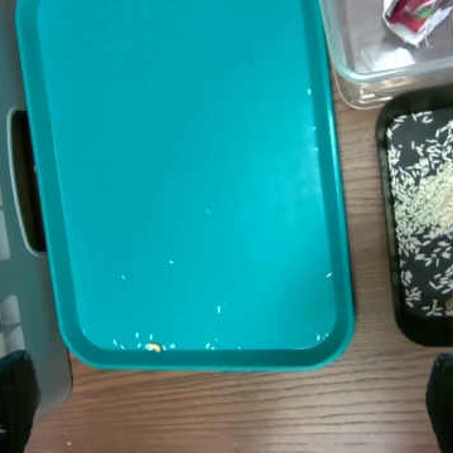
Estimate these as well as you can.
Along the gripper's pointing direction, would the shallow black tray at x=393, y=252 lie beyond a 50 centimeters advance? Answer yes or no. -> No.
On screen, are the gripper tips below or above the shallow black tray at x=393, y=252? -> In the 2D image, the gripper tips are below the shallow black tray at x=393, y=252.
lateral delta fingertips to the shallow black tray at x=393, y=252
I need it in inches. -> Just about 5 inches to the right.
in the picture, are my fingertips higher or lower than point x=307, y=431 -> In the picture, the fingertips appear higher than point x=307, y=431.
